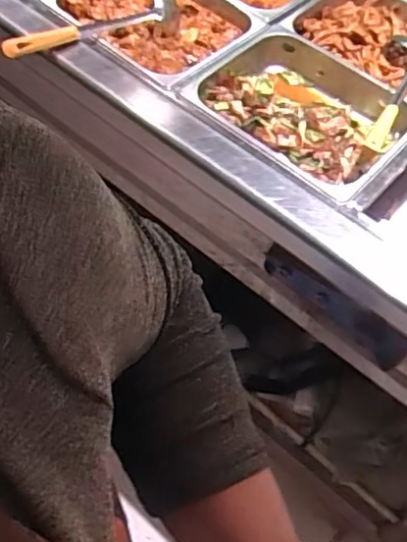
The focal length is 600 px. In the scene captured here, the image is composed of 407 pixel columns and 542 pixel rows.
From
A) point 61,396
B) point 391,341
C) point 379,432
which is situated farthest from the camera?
point 379,432

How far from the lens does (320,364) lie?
3.989 ft

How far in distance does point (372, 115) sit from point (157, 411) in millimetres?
726

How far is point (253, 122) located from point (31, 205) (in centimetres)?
73.5

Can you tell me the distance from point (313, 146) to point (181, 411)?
2.055 ft

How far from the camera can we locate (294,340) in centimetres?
126.0

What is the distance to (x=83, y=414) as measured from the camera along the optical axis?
0.765ft

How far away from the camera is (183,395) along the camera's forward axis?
0.395 m

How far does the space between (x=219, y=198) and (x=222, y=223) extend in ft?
0.220

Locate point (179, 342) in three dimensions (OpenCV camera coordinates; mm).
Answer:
(-15, 46, 391)

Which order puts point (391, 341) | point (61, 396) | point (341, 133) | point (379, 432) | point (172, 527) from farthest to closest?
point (379, 432) → point (341, 133) → point (391, 341) → point (172, 527) → point (61, 396)

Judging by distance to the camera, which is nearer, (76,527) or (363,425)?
(76,527)

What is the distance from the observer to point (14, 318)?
0.199m

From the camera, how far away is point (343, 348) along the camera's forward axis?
35.12 inches

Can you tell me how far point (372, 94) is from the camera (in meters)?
0.954

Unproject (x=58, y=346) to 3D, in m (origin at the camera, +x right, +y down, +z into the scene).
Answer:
(-0.052, 0.027, 0.219)

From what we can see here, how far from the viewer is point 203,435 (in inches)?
15.28

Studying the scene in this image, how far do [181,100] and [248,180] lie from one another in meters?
0.185

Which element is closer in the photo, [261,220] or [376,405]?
[261,220]

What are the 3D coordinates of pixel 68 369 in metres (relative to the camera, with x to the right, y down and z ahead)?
(-0.050, 0.036, 0.224)

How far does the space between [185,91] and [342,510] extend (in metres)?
0.919

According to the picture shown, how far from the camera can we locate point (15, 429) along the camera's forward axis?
0.201 meters

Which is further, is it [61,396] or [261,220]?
[261,220]
